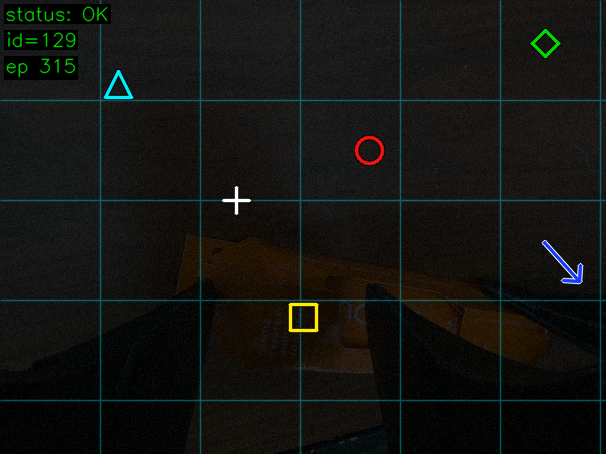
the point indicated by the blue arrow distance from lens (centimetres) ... 23.4
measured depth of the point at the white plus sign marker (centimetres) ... 15.3
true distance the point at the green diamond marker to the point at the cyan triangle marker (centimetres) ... 18.6
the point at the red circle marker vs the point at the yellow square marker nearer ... point at the yellow square marker
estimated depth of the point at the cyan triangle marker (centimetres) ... 12.7
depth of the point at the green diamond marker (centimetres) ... 17.1
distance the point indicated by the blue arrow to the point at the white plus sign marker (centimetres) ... 22.3
